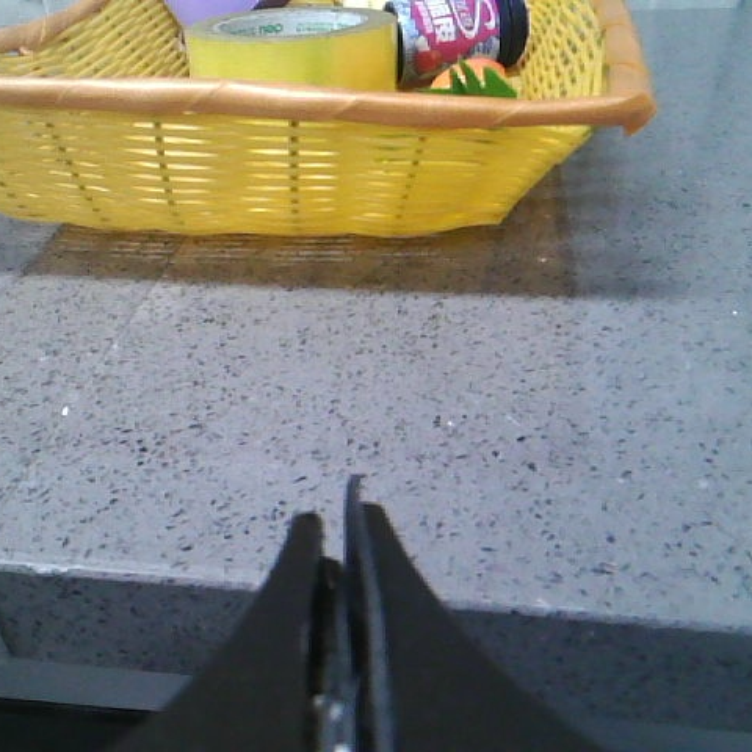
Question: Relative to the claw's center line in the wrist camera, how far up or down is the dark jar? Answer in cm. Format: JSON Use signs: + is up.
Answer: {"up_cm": 9.0}

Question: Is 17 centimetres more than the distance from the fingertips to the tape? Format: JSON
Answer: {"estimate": false}

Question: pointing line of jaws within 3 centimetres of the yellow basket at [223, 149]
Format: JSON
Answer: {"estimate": false}

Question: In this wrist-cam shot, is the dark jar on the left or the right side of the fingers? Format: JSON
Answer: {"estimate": "right"}

